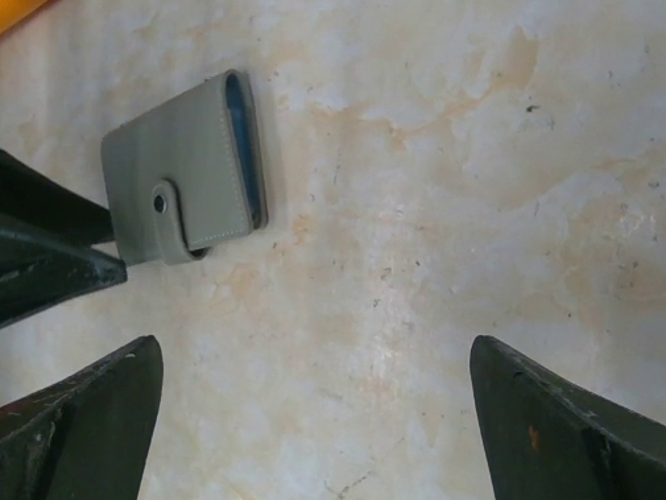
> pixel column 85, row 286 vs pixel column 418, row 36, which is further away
pixel column 85, row 286
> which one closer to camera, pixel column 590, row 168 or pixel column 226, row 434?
pixel column 590, row 168
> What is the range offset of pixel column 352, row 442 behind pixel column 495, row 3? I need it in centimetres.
4.6 centimeters
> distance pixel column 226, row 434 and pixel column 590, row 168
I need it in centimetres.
21.9 centimeters
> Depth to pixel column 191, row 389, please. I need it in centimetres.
31.4 centimeters
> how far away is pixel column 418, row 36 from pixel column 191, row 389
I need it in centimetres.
21.5 centimeters
